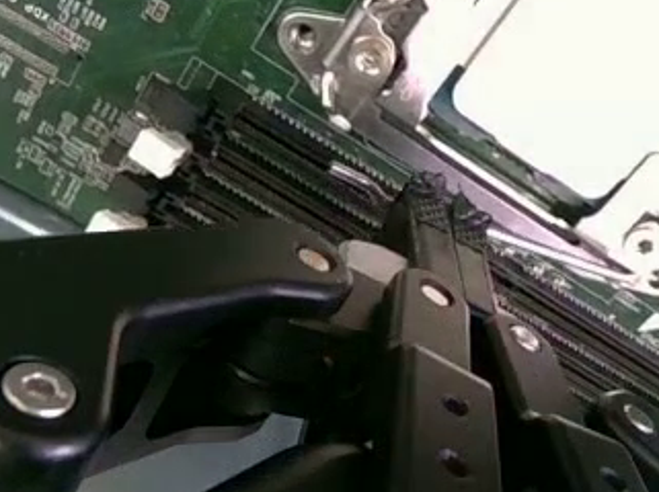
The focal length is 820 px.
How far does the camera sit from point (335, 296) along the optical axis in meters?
0.111

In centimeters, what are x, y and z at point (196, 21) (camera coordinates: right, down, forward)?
(-2.5, -4.3, 15.9)

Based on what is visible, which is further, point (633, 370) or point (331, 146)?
point (633, 370)

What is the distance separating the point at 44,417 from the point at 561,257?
130 millimetres

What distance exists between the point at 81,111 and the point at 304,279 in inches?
3.30

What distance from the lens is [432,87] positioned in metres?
0.153

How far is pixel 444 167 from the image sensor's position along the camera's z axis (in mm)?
166

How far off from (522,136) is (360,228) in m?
0.040

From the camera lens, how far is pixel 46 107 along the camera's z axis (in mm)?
170

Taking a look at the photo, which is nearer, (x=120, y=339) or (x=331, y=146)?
(x=120, y=339)

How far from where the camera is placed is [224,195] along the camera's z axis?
17.1cm

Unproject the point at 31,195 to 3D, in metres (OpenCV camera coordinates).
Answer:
(-0.064, -0.011, 0.179)

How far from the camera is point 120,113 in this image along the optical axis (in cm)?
16.9

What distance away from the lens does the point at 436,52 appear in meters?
0.150

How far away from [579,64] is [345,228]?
58mm

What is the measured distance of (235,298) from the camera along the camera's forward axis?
0.099 m

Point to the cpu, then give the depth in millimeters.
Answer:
(616, 52), 147 millimeters

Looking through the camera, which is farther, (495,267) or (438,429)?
(495,267)
